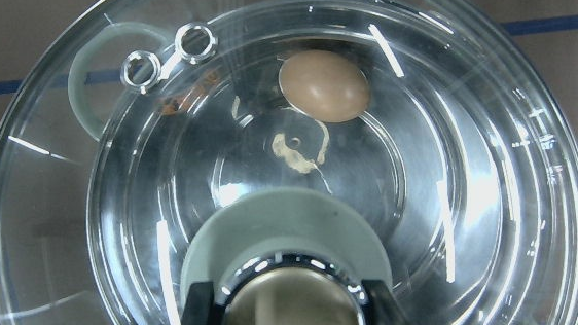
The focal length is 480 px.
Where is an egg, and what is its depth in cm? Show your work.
Pixel: (321, 83)
Edges: (283, 65), (367, 107)
Size in the image = sqrt((367 - 283)^2 + (107 - 65)^2) = 94 px
Real size ≈ 5.6 cm
Distance from the camera = focal length * real size / size in the image = 480 * 5.6 / 94 = 28.6 cm
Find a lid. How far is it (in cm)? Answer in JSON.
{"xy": [165, 102], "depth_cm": 24.9}
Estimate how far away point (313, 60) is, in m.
0.263
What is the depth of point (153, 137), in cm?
25.9
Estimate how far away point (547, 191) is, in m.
0.206
